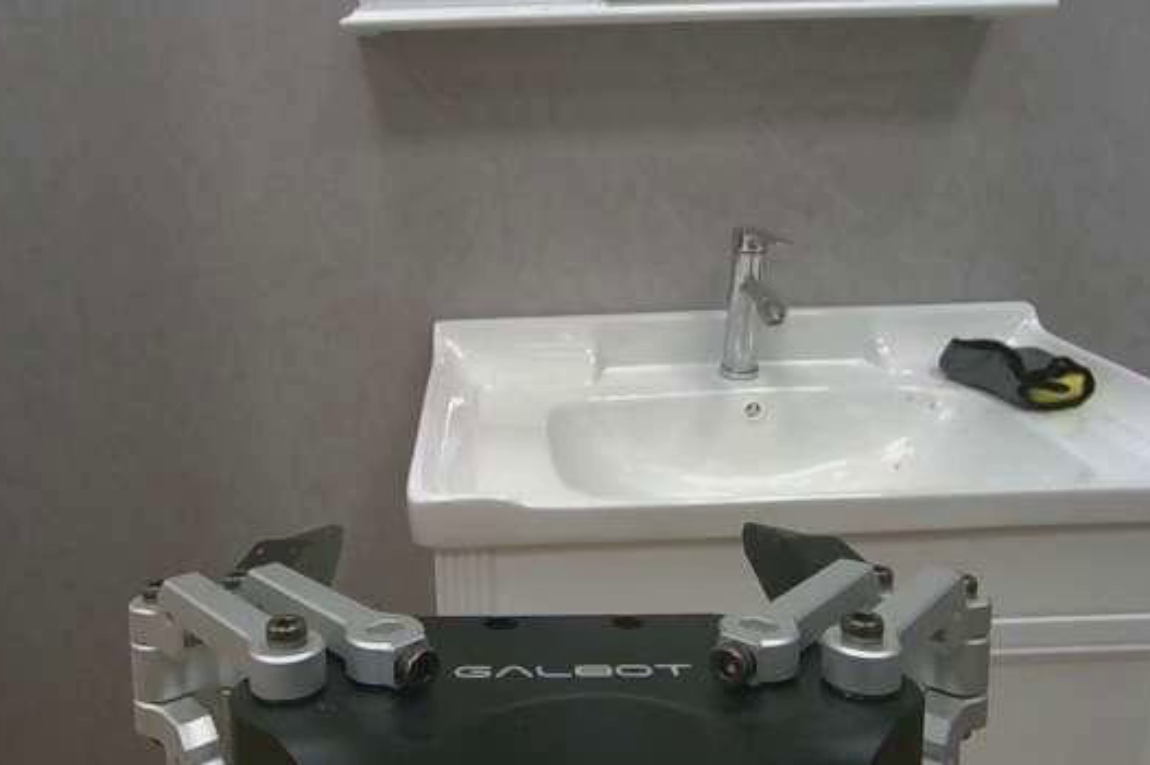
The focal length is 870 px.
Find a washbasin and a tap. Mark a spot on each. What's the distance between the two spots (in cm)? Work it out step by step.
Washbasin: at (567, 429), depth ~ 103.6 cm
Tap: at (750, 298), depth ~ 106.2 cm
Difference in the image plane ~ 27.8 cm
Depth difference = 106.2 - 103.6 = 2.6 cm
Total distance = sqrt(difference in the image plane**2 + depth difference**2) = sqrt(27.8**2 + 2.6**2) = 27.9 cm
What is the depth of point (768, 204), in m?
1.125
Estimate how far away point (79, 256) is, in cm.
113.2
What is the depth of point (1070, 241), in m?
1.151
